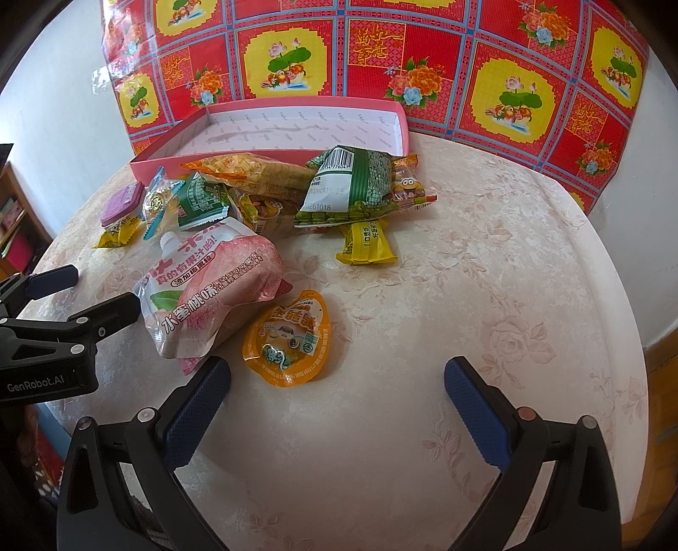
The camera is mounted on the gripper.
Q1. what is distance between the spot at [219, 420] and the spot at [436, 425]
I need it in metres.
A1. 0.095 m

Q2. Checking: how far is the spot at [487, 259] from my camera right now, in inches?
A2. 6.0 in

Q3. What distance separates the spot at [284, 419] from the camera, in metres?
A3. 0.098 m

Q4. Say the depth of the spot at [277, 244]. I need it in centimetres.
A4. 15.5 cm

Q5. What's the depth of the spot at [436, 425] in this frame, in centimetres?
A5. 9.6 cm

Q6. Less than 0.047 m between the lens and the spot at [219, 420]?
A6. no

